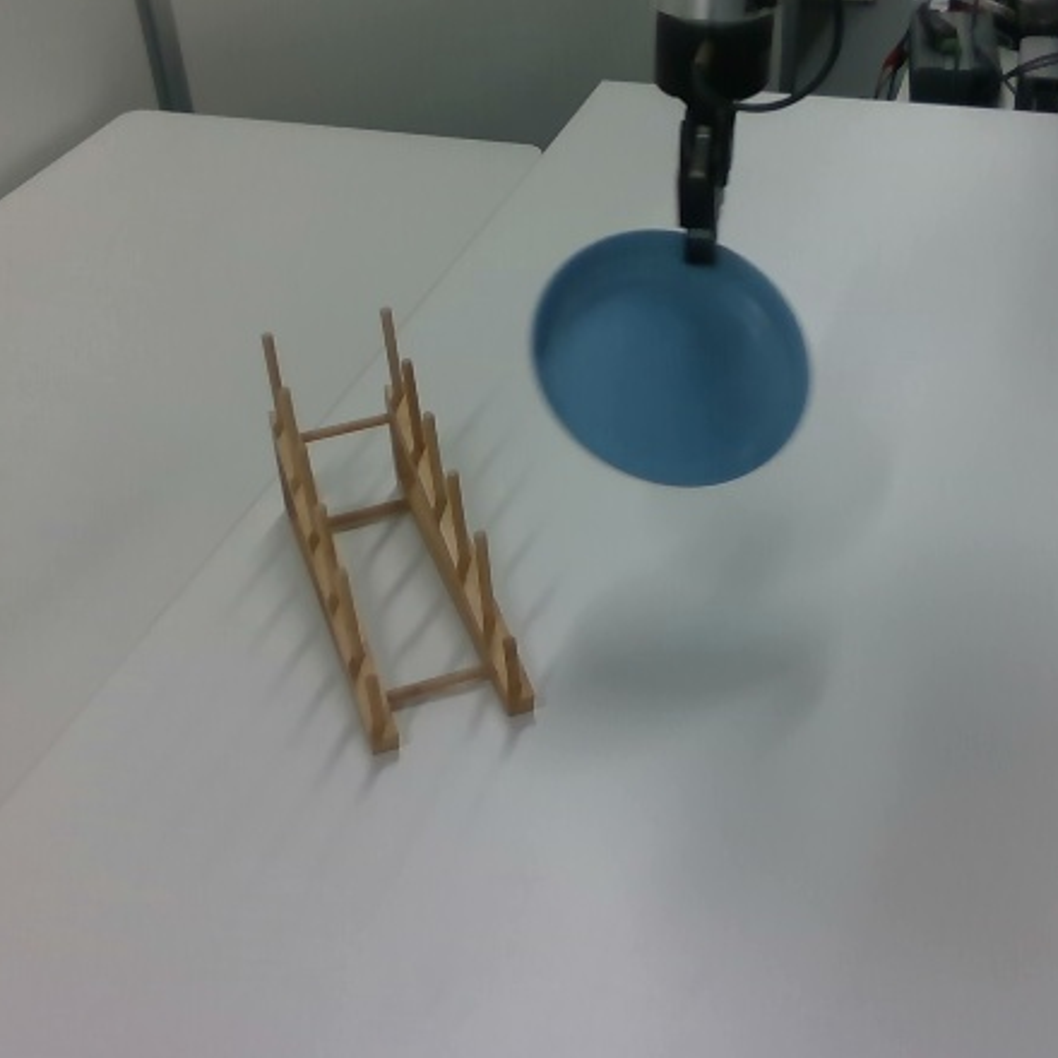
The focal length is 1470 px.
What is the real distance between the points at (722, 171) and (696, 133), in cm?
4.3
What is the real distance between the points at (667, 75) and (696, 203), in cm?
8.4
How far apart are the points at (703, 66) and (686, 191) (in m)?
0.08
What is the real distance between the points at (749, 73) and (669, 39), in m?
0.06
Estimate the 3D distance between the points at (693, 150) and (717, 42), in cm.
7.0
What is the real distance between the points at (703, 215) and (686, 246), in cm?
4.6
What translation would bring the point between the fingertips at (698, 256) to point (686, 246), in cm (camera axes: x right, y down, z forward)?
-1.0, -0.5, -1.3
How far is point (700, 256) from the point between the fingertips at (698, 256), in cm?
1.9
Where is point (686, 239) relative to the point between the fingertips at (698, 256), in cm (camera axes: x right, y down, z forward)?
-1.1, -0.9, -1.6
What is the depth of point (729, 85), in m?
0.93
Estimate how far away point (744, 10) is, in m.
0.90
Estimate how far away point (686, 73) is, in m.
0.93
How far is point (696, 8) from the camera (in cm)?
89.8
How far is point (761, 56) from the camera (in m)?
0.93
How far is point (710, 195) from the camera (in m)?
0.96
